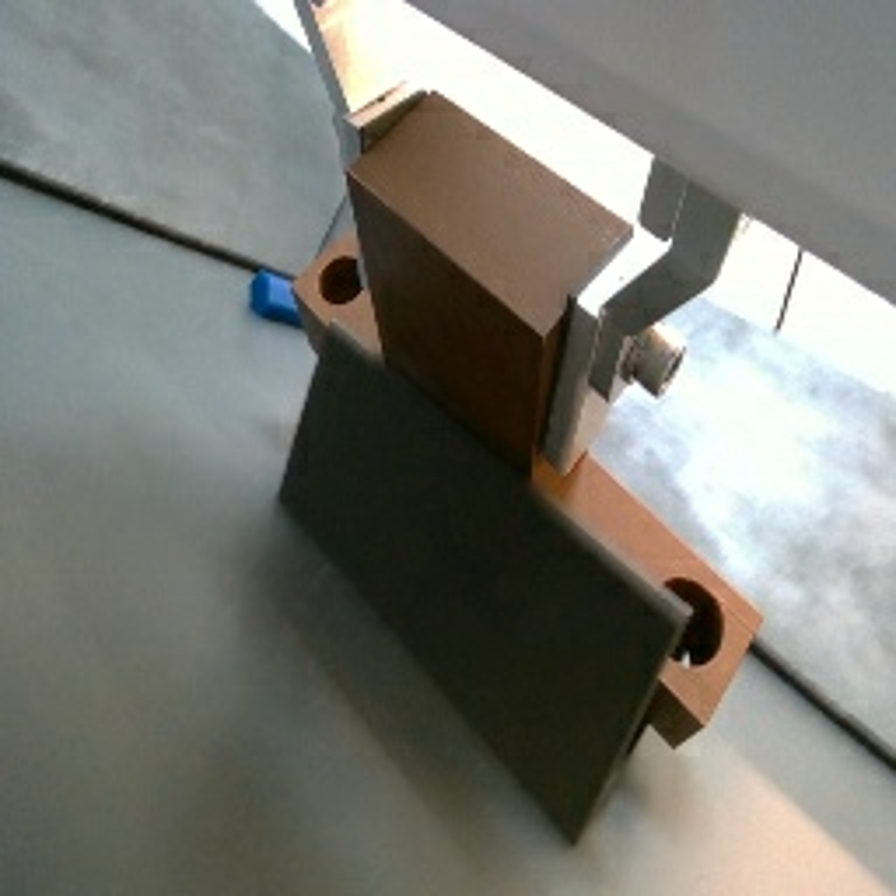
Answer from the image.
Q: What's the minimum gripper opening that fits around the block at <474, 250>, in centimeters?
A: about 5.7 centimeters
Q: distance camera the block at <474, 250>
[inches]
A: about 4.4 inches
